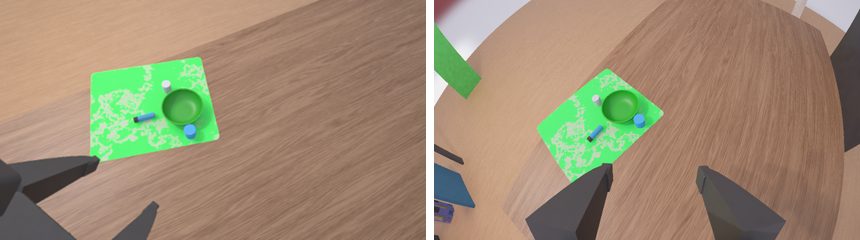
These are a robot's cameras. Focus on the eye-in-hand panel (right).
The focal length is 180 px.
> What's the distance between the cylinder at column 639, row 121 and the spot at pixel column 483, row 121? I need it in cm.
Between the cylinder at column 639, row 121 and the spot at pixel column 483, row 121, the distance is 219.2 cm.
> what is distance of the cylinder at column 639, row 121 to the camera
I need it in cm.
The camera is separated from the cylinder at column 639, row 121 by 43.0 cm.
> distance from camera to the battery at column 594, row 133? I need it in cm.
From where the picture was taken, the battery at column 594, row 133 is about 43.9 cm away.
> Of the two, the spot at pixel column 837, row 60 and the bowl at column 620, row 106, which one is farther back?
Between the bowl at column 620, row 106 and the spot at pixel column 837, row 60, the one that lies farther from the camera is the spot at pixel column 837, row 60.
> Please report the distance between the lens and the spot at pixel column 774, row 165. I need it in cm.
The range from the camera to the spot at pixel column 774, row 165 is 37.1 cm.
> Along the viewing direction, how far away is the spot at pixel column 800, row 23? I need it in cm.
In camera coordinates, the spot at pixel column 800, row 23 has a depth of 67.5 cm.
